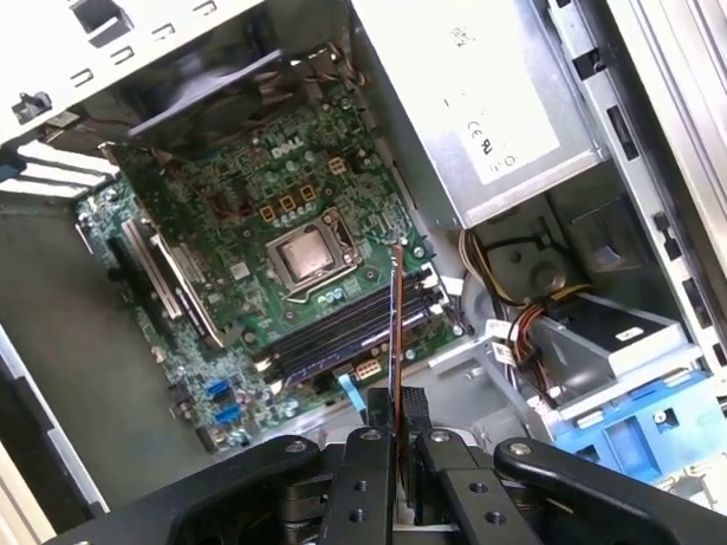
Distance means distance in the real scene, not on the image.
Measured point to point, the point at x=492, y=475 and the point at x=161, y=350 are 356 mm apart.
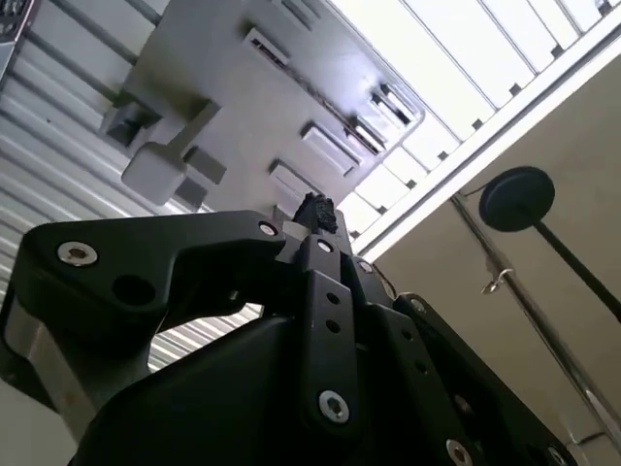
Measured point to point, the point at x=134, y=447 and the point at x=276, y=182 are 321 mm apart.
